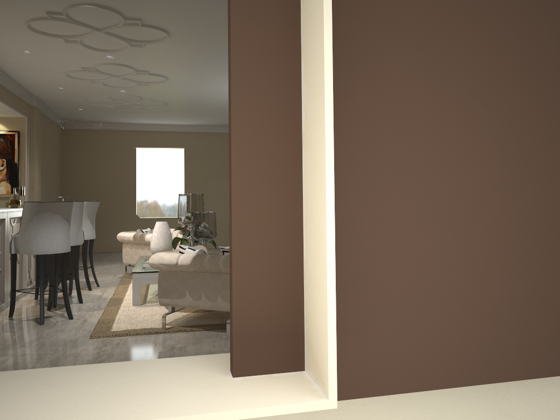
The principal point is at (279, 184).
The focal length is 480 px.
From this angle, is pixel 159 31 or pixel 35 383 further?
pixel 159 31

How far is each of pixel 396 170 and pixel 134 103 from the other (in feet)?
22.1

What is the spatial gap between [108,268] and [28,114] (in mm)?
2361

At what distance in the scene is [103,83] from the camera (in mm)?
5930

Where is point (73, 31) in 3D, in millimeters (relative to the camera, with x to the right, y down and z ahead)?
(-1750, -1293, 4104)

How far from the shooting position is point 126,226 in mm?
9045

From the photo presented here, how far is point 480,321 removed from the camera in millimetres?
1012

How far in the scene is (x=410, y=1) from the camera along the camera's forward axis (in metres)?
1.00

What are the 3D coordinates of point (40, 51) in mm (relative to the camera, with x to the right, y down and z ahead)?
(-2296, -1273, 4637)

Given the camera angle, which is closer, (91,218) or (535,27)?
(535,27)

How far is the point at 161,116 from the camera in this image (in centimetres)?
827

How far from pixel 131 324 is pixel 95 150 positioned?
19.9 ft

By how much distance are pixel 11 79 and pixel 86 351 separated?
4.03 metres

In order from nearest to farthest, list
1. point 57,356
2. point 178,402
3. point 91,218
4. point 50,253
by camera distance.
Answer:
point 178,402 < point 57,356 < point 50,253 < point 91,218

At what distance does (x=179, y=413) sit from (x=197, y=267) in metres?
2.70

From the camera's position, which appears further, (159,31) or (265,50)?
(159,31)

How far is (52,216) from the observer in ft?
12.3

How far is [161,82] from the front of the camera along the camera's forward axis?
586cm

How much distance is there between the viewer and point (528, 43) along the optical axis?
3.48 feet

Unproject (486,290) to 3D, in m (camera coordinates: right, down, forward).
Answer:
(0.43, 0.22, 1.02)

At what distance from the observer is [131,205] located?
9082 millimetres

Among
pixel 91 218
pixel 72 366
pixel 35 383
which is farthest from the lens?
pixel 91 218

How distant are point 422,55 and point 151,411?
2.72 ft
